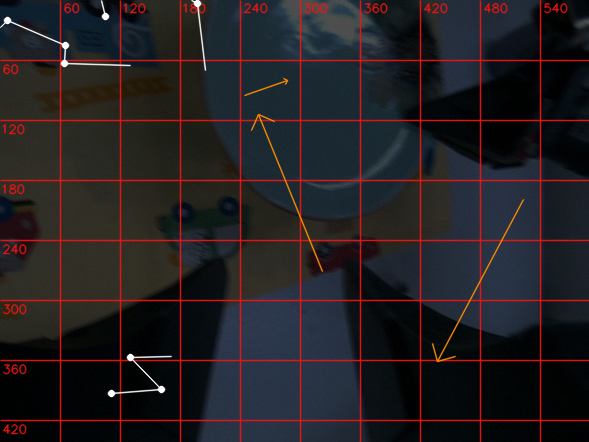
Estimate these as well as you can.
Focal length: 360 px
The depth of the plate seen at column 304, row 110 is 24.2 centimeters.
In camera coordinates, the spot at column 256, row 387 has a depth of 36.2 centimeters.
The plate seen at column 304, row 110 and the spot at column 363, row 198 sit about 8.2 centimeters from each other.
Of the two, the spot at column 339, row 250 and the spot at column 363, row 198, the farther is the spot at column 339, row 250.
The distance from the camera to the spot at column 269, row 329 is 36.5 centimeters.
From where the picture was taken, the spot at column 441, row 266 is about 52.0 centimeters away.
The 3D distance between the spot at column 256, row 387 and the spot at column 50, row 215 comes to 24.2 centimeters.
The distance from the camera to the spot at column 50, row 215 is 25.6 centimeters.
